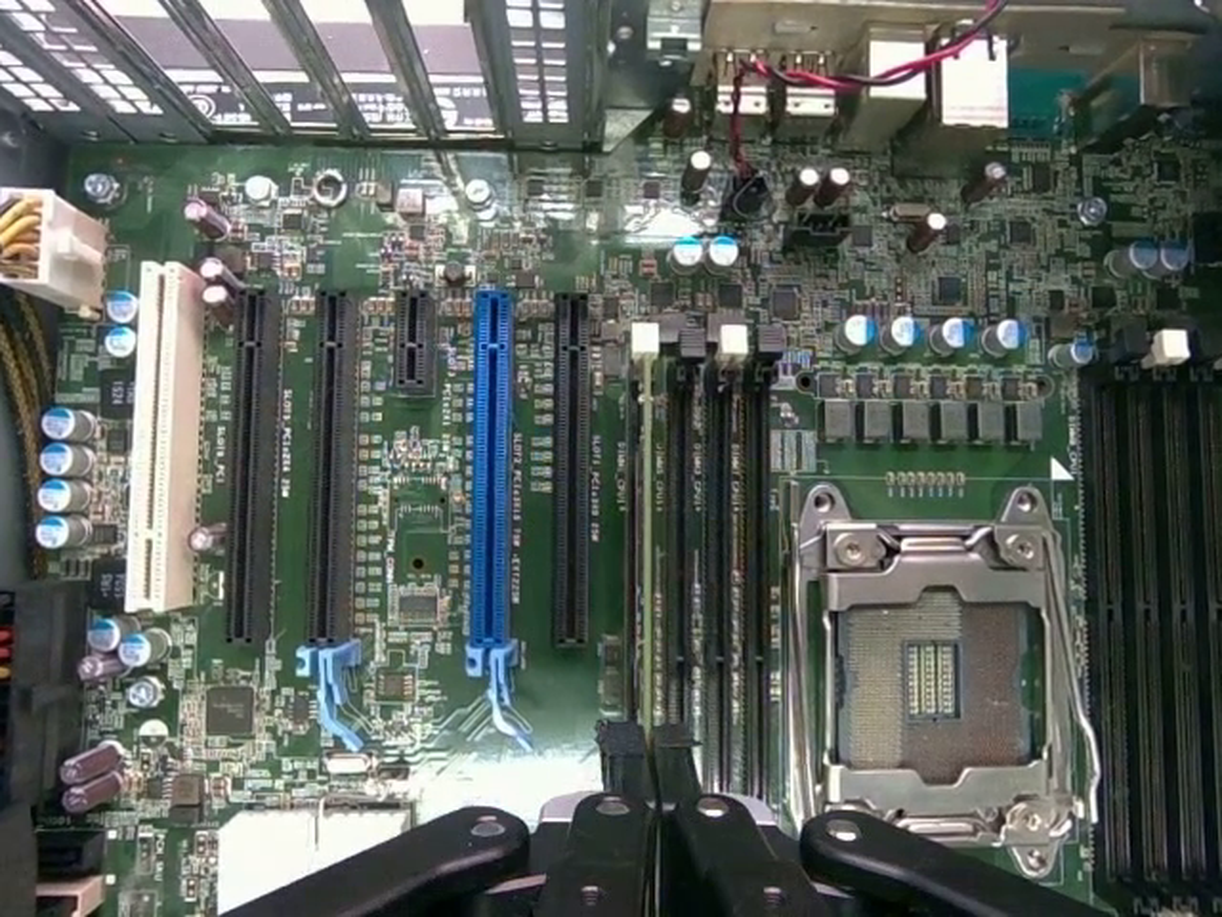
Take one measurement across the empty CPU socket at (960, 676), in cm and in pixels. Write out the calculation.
True size: about 6.8 cm
Endpoints: (824, 674), (1072, 678)
Size in the image = sqrt((1072 - 824)^2 + (678 - 674)^2) = 248 px
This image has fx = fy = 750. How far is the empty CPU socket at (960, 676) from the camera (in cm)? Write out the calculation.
Depth = focal length * true size / size in the image = 750 * 6.8 / 248 = 20.6 cm
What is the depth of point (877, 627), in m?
0.197
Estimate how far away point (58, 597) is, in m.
0.179
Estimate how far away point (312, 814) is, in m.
0.187
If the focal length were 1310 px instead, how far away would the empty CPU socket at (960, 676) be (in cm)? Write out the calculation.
Depth = focal length * true size / size in the image = 1310 * 6.8 / 248 = 35.9 cm
